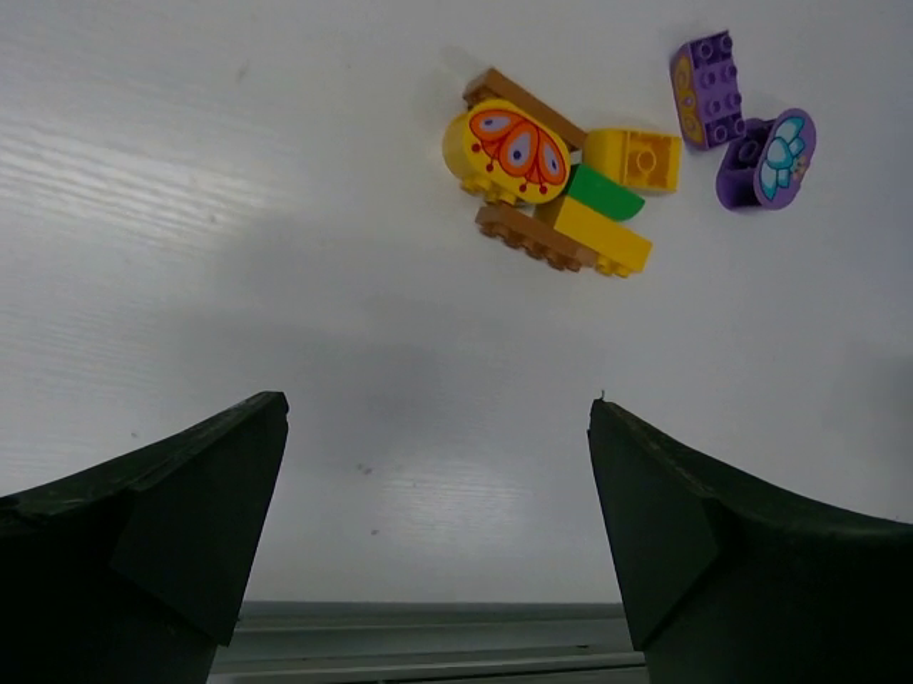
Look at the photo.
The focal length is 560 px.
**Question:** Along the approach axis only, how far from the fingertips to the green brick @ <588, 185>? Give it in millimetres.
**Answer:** 174 millimetres from the fingertips.

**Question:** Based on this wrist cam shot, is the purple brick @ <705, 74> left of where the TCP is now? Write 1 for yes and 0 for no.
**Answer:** 0

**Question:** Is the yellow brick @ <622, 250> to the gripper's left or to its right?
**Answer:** Right, no doubt.

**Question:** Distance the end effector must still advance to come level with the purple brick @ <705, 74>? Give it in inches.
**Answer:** That'd be 9.7 inches.

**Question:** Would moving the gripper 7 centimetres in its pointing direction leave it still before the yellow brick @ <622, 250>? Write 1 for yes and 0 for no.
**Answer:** 1

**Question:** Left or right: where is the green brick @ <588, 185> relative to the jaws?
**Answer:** Should be right.

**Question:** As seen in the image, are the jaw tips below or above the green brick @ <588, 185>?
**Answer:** The jaw tips appear below the green brick @ <588, 185> in the image.

